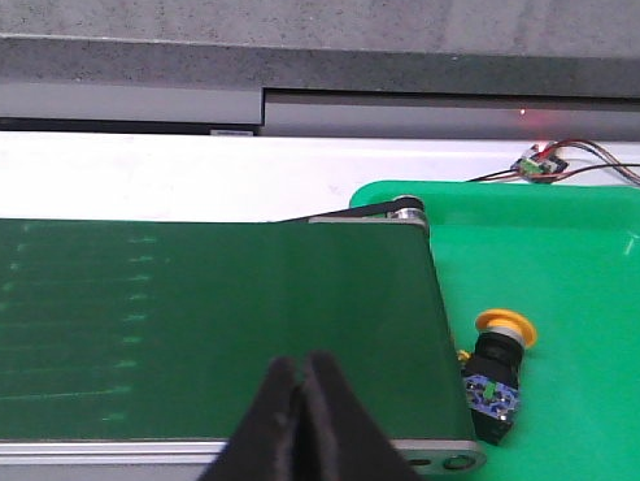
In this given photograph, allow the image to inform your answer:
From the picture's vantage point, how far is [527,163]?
0.56m

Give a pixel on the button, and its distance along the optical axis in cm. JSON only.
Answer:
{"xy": [495, 376], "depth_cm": 38.9}

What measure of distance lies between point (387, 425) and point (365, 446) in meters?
0.25

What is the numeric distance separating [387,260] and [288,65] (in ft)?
0.69

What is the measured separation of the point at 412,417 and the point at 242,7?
38.5 centimetres

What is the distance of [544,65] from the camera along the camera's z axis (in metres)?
0.54

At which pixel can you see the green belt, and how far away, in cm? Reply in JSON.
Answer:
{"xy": [157, 332], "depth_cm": 34.6}

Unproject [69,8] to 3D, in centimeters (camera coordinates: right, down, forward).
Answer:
(-20.8, -19.2, 52.4)

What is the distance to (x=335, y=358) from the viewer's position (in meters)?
0.34

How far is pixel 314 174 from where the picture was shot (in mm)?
550

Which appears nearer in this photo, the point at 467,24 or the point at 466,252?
the point at 466,252

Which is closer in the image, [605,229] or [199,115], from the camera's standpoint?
[605,229]

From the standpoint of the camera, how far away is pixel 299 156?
0.56 m

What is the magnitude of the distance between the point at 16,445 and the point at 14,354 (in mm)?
49

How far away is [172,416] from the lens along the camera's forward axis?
1.030 ft

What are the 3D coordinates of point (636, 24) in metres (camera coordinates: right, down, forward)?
(0.281, -0.192, 0.582)

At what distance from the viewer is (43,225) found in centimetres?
39.0

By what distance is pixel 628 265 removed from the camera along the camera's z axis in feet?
1.65

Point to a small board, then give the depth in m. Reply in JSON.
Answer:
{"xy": [547, 163], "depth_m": 0.566}

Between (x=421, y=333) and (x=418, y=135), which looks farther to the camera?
(x=418, y=135)

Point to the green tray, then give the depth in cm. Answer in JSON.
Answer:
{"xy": [612, 453], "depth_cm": 39.3}
